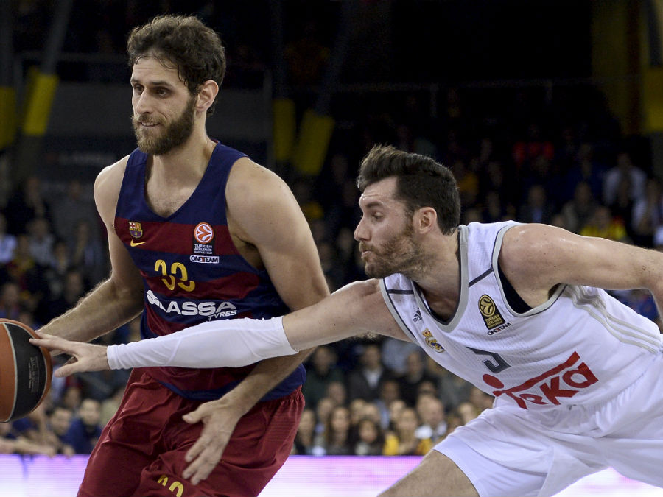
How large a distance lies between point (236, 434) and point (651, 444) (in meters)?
1.52

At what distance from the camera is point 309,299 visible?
6.96m

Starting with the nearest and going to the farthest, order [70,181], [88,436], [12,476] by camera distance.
1. [12,476]
2. [88,436]
3. [70,181]

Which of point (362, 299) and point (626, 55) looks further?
point (626, 55)

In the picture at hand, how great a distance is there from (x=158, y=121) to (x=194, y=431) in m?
1.09

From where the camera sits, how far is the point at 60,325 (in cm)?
743

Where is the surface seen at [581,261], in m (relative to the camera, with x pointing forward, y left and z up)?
(6.46, -0.84, -0.04)

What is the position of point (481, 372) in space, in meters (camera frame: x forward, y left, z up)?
(7.13, -0.55, -0.46)

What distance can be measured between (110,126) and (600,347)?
19308mm

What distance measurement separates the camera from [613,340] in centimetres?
699

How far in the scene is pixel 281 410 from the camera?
7.09 metres

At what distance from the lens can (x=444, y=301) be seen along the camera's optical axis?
22.9 feet

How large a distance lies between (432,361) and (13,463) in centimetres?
647

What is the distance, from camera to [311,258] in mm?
6833

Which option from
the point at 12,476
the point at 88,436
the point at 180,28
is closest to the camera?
the point at 180,28

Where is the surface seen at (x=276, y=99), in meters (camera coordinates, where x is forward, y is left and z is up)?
(26.93, 0.76, 2.07)

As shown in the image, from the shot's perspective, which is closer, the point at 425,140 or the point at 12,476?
the point at 12,476

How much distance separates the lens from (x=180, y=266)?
6.71m

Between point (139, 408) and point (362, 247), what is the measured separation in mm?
1024

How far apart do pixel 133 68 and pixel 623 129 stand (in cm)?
2174

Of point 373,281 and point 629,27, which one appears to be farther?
point 629,27

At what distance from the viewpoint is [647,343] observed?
23.6 ft

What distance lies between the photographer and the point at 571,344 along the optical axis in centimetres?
682
